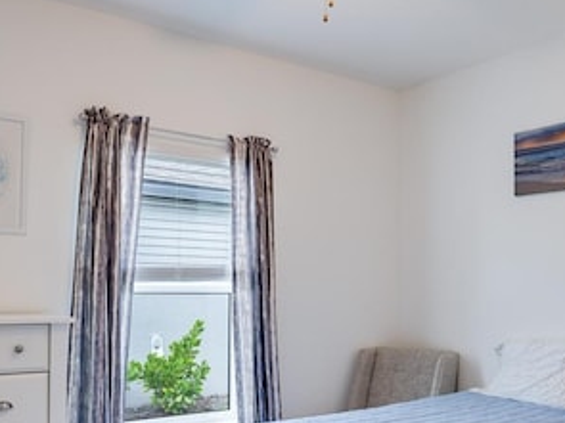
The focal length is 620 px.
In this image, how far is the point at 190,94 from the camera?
365cm

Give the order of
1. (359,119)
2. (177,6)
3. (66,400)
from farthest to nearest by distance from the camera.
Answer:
(359,119)
(177,6)
(66,400)

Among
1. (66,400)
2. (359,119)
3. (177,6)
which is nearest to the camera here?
(66,400)

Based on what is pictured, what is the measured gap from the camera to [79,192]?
3.26 metres

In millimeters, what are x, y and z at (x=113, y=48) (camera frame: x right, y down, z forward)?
(-862, -835, 3452)

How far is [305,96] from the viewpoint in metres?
4.07

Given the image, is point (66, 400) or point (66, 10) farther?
point (66, 10)

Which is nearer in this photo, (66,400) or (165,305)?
(66,400)

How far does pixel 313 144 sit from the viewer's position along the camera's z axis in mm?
4070

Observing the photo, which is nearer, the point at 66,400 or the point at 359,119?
the point at 66,400

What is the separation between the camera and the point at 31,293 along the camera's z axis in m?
3.12

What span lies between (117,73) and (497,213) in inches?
90.3

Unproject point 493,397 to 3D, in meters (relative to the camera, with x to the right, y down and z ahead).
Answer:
(1.14, 1.00, 3.13)

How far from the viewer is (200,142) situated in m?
3.64

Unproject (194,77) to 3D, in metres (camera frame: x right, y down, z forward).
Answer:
(-0.48, -0.74, 3.67)

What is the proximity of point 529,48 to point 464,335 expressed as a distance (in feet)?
5.81

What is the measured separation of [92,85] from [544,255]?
2601 mm

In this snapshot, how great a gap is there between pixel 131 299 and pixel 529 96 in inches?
98.5

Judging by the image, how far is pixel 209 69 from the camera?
372cm

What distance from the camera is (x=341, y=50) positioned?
3757 millimetres

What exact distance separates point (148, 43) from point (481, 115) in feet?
6.58

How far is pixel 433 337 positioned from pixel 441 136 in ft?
4.46

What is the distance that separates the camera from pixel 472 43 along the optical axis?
140 inches
